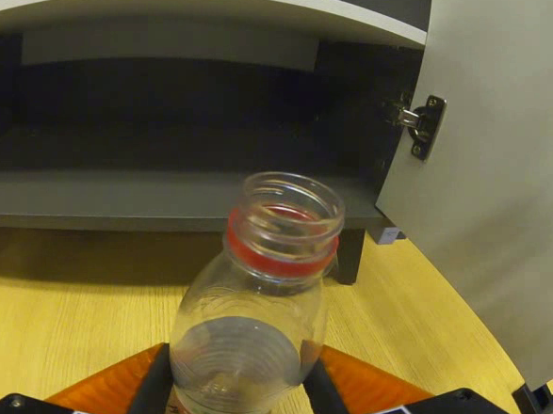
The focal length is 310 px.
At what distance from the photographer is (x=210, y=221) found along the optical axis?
234mm

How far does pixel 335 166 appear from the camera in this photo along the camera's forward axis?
36.2cm

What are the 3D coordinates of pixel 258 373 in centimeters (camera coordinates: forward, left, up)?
(9.7, 0.5, -7.1)

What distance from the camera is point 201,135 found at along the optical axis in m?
0.381

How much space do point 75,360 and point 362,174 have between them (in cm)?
36.1

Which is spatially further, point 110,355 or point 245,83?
point 245,83

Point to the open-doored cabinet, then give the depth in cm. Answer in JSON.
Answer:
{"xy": [163, 200], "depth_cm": 23.8}

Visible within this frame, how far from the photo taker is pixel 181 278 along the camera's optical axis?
0.306m

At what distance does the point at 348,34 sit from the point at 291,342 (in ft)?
1.032

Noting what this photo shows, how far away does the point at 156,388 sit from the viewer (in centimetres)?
9.7

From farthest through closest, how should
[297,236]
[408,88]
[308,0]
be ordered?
[408,88], [308,0], [297,236]

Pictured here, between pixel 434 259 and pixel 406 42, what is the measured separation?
8.45 inches

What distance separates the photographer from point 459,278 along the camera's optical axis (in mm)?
196

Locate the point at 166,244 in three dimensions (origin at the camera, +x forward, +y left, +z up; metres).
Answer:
(0.343, 0.132, -0.051)

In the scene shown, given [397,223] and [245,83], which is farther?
[245,83]

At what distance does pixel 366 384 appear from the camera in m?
0.101

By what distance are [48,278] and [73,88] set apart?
0.308 metres

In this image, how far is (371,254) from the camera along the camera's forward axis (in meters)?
0.423
